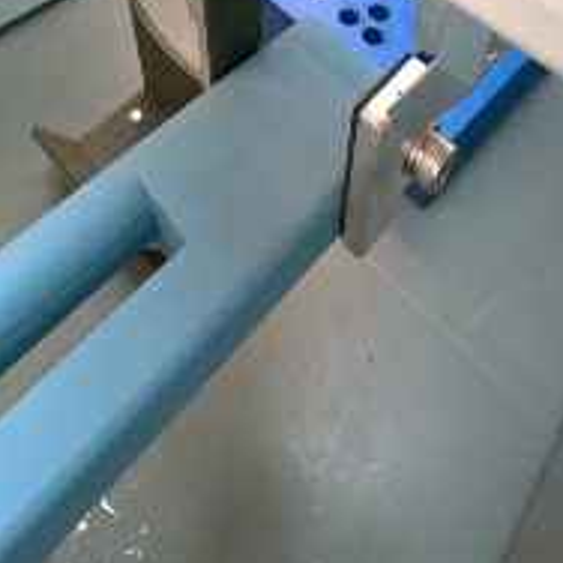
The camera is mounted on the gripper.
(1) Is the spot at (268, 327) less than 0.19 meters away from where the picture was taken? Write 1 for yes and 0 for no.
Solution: 0
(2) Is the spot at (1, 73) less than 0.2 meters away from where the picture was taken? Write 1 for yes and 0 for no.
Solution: 0
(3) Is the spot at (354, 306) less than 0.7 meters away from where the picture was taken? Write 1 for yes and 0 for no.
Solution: 1
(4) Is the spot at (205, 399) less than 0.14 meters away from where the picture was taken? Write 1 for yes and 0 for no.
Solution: 0
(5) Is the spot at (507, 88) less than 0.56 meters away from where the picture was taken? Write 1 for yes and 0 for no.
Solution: 1
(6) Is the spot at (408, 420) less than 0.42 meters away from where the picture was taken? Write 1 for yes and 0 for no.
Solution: 1
